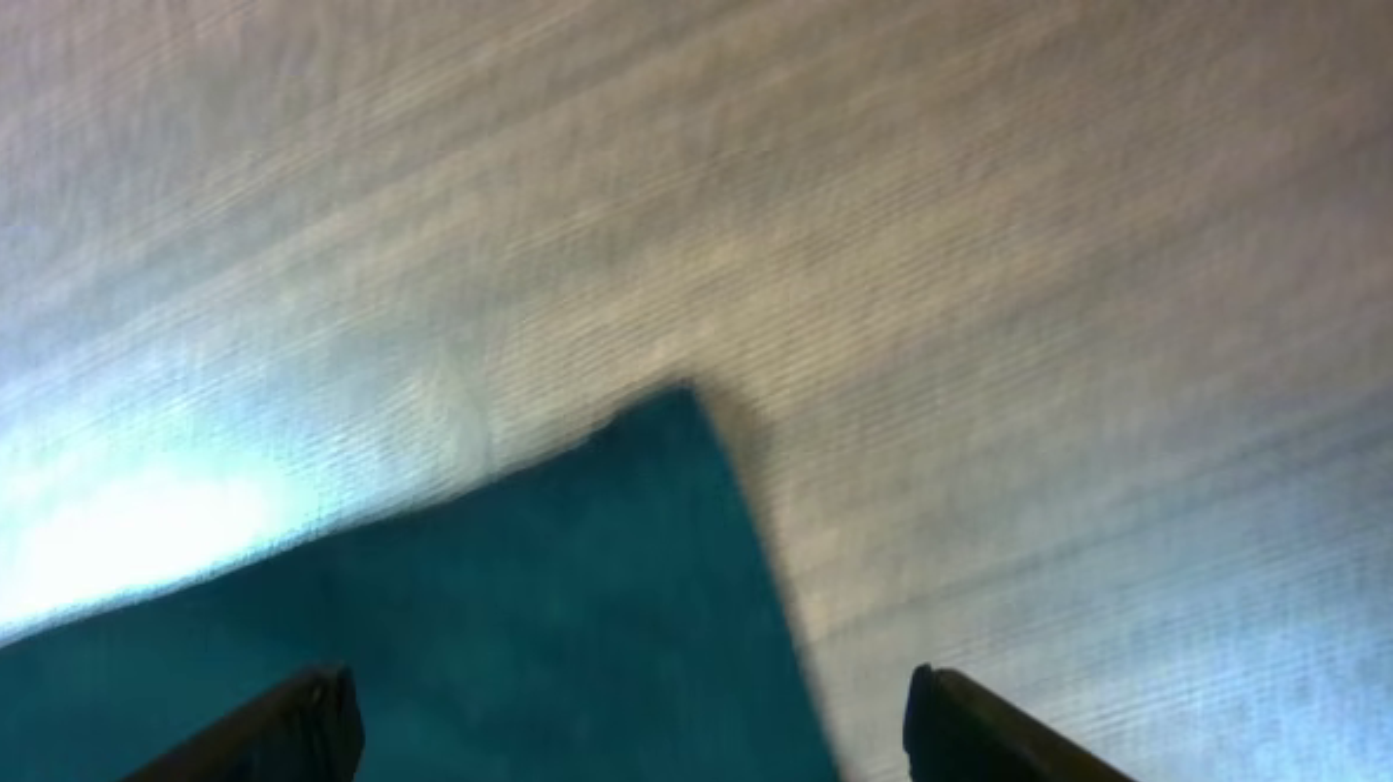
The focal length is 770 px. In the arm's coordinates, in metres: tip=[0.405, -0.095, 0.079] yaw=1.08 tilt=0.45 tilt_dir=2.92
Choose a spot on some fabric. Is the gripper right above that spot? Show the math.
Fabric: at (548, 615)
Going straight down, the gripper lands at: (682, 565)
Gap right in the picture ~ -0.034 m
Gap up in the picture ~ -0.013 m
Picture right, in the arm's axes = (cos(yaw), sin(yaw)) = (cos(1.08), sin(1.08)) = (0.471, 0.882)
Picture up, in the arm's axes = (-sin(yaw), cos(yaw)) = (-0.882, 0.471)
Move = gap right * picture right + gap up * picture up = -0.034 * (0.471, 0.882) + (-0.013) * (-0.882, 0.471) = (-0.005, -0.036) m
New position = tip + move = (0.405, -0.095) + (-0.005, -0.036) = (0.400, -0.131) m
Length of the move = sqrt((-0.005)**2 + (-0.036)**2) = 0.036 m
Lined up (within 0.02 m)? 0.036 >= 0.02, so no
